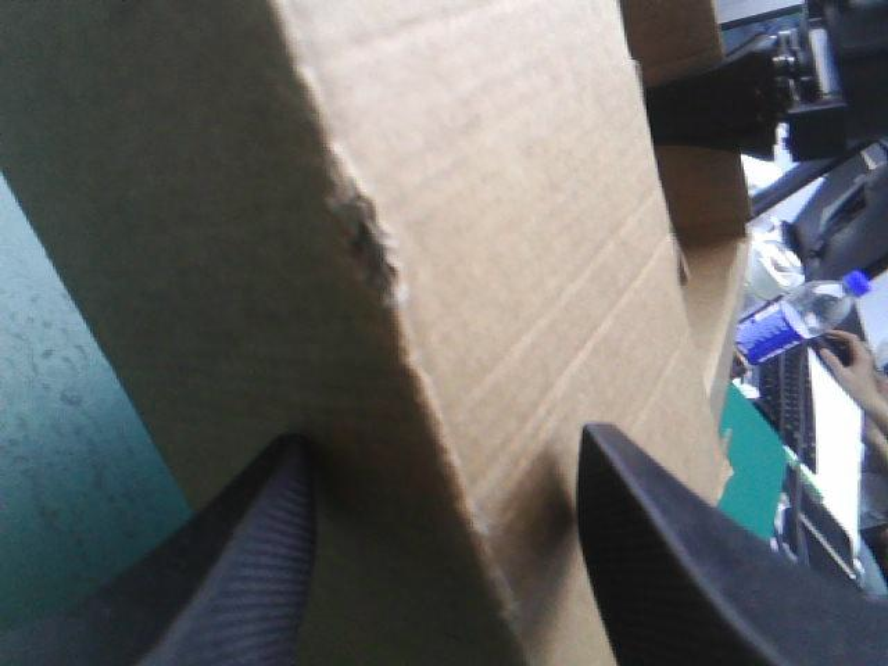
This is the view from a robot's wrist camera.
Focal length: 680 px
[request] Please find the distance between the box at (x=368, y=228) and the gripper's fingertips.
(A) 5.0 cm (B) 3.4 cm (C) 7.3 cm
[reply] A
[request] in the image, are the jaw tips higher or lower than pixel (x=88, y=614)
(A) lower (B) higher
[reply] B
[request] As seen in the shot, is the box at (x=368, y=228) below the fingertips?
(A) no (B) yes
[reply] A
